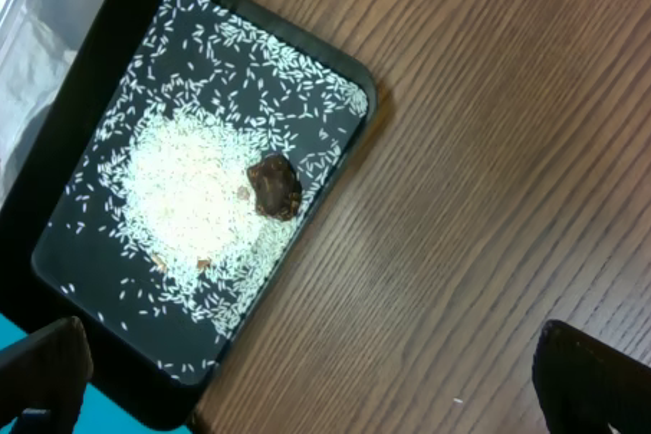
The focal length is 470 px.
**Question:** So how far away from us is the black tray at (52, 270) in this picture, in cm?
**Answer:** 35.9 centimetres

**Question:** How far is the black tray laterally from where the fingertips are, in cm?
**Answer:** 20.1 centimetres to the left

